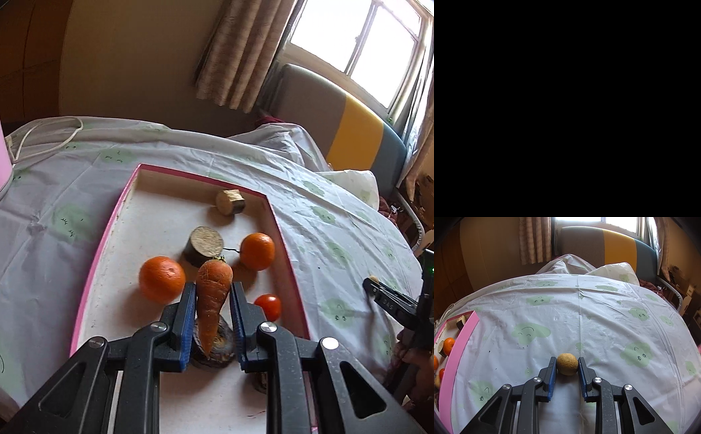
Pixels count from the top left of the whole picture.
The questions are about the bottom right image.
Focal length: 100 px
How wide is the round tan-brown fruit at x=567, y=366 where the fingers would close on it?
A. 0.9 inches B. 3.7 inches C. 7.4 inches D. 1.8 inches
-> A
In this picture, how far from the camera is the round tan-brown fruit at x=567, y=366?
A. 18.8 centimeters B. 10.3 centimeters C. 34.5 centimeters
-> B
